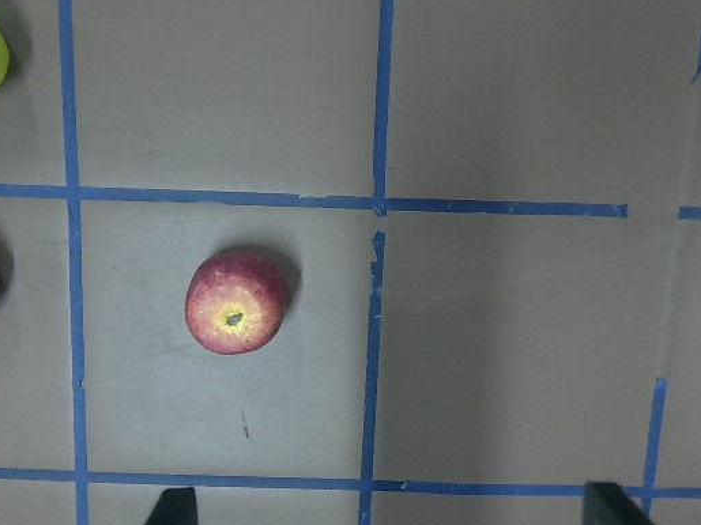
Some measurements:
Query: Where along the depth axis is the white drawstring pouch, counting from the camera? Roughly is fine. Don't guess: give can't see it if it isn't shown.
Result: can't see it
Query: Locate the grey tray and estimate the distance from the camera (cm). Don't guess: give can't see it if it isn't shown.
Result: can't see it
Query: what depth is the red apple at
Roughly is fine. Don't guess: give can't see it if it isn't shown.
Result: approx. 44 cm
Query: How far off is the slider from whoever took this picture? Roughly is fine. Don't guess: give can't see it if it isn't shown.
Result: can't see it
